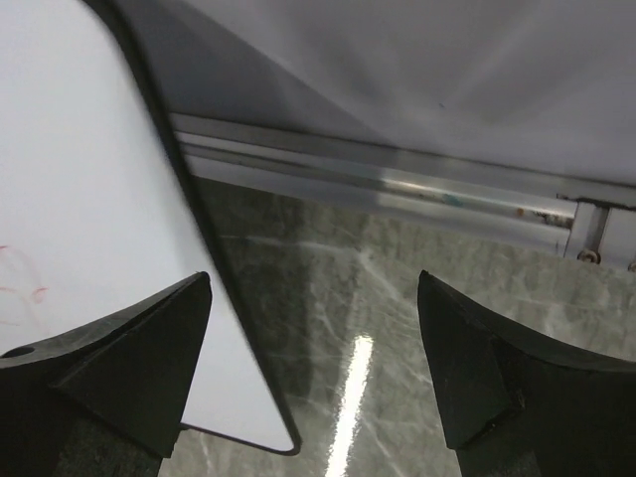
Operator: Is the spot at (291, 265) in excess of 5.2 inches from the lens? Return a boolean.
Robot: true
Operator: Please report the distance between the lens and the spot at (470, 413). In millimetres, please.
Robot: 96 millimetres
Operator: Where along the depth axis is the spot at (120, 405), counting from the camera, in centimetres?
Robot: 8.7 centimetres
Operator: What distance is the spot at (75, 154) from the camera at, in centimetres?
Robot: 15.8 centimetres
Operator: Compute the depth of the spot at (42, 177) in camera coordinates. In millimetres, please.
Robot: 172 millimetres
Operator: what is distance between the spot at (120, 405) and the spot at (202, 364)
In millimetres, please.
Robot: 149 millimetres
